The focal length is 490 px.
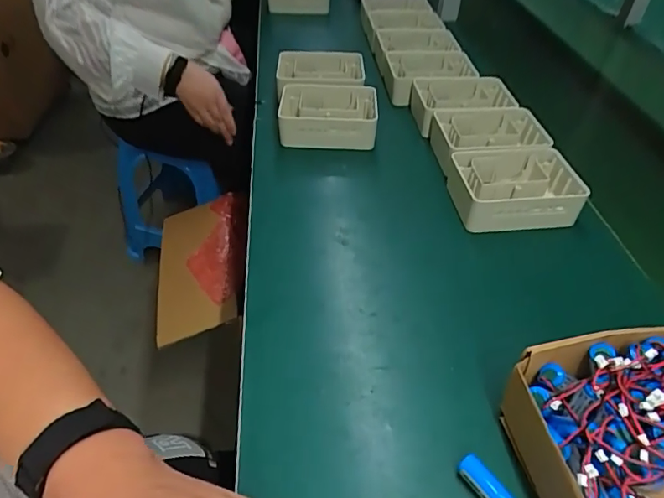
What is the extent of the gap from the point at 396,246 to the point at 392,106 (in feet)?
1.081

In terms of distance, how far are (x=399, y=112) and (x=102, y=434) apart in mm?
656

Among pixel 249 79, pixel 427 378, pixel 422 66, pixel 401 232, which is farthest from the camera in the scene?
pixel 249 79

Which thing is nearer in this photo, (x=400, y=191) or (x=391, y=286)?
(x=391, y=286)

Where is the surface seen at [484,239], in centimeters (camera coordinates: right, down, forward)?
(18.4, -1.2, 59.3)

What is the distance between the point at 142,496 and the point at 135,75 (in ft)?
2.795

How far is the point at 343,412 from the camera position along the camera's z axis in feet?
1.380

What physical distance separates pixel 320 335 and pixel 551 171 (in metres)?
0.381

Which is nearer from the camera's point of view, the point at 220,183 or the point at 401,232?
the point at 401,232

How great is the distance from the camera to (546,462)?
12.74 inches

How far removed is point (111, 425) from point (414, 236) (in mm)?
377

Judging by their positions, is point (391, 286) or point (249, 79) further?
point (249, 79)

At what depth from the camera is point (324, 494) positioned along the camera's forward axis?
1.232 feet

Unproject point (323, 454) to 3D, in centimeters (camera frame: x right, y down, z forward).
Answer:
(-0.7, 16.6, 39.6)

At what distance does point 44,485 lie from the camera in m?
0.291

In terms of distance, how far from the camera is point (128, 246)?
155.5 centimetres

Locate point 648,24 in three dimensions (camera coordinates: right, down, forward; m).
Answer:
(0.724, -0.513, 1.121)

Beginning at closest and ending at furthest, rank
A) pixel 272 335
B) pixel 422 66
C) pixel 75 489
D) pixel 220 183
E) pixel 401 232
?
1. pixel 75 489
2. pixel 272 335
3. pixel 401 232
4. pixel 422 66
5. pixel 220 183

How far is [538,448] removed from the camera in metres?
0.332

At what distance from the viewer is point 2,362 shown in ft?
1.188

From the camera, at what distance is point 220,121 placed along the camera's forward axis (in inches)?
36.89

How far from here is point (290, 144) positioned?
728 mm

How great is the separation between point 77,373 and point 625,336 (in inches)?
16.73
